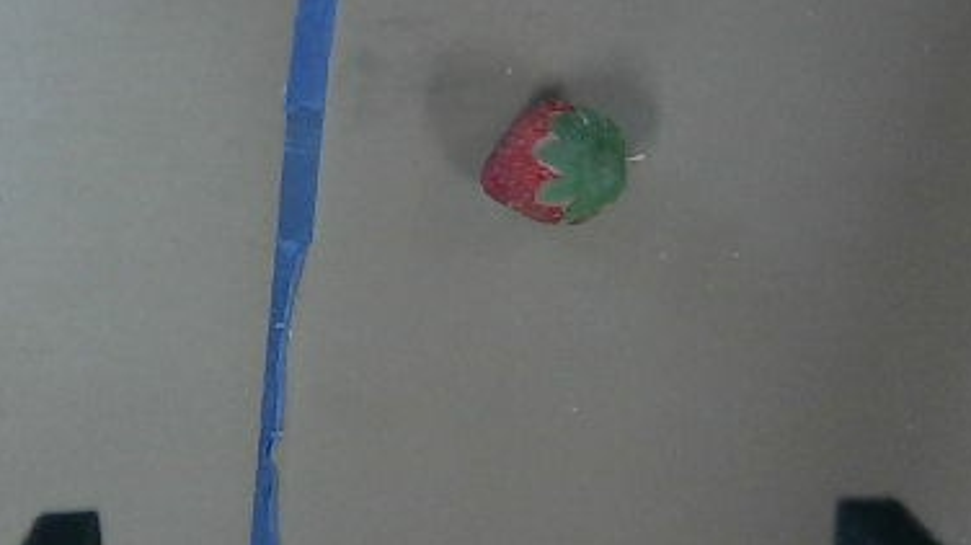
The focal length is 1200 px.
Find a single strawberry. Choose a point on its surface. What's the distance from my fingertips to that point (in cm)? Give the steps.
Where the fingertips would meet: at (461, 533), depth ≈ 16.0 cm
Single strawberry: at (561, 164), depth ≈ 29.4 cm
Ahead = object depth - fingertip depth = 29.4 - 16.0 = 13.4 cm
Right of the fingertips ≈ 3.5 cm
Down from the fingertips ≈ -4.3 cm
Total distance = √(ahead² + right² + down²) = √(13.4² + 3.5² + (-4.3)²) = 14.5 cm
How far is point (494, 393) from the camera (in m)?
0.35
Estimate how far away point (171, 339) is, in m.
0.34
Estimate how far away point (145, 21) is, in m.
0.31
